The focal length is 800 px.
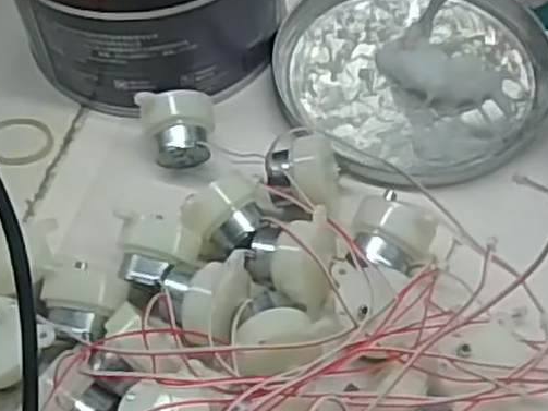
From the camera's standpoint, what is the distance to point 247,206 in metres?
0.32

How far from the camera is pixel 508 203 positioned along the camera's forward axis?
34.6 centimetres

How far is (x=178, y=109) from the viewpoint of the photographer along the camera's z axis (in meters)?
0.35

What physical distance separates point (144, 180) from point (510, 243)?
0.16 m

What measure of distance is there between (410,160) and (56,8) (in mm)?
165

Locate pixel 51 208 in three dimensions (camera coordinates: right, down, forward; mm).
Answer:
(-97, 1, 350)

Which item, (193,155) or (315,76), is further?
(315,76)

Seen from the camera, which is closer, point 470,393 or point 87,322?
point 470,393

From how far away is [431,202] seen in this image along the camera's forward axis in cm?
33.9

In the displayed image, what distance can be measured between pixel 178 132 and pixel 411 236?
0.11 metres

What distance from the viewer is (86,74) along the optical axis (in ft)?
1.23

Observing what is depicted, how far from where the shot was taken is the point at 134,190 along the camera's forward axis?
0.35 meters

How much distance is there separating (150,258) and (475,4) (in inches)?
8.57

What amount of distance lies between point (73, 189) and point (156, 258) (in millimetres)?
69

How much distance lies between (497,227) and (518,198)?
0.059 ft

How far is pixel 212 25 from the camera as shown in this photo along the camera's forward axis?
14.24 inches

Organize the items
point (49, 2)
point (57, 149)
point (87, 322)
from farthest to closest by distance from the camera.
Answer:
point (57, 149)
point (49, 2)
point (87, 322)

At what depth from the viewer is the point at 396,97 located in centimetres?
38.3

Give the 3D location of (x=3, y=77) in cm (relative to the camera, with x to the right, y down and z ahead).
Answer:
(-13.1, -6.2, 39.1)

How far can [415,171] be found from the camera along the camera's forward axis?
1.175 feet

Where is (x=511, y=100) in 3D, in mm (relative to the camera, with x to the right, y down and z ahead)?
(111, -49, 377)

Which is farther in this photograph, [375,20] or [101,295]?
[375,20]

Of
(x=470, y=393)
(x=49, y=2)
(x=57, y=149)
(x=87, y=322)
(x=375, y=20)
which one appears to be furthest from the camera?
(x=375, y=20)
